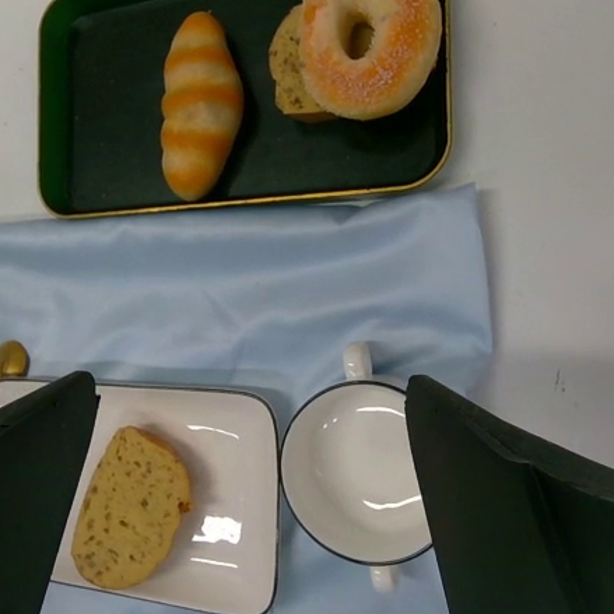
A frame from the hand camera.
The approach-axis offset between the TCP and the cup at (x=348, y=473) is 6.8 cm.
The approach-axis offset between the TCP and the doughnut at (x=358, y=87) is 22.0 cm.
The approach-axis offset between the TCP and the orange croissant at (x=203, y=102) is 26.6 cm.
To grasp the doughnut at (x=358, y=87), the jaws have to slide right.
To line up with the orange croissant at (x=203, y=102), the gripper must shift left.
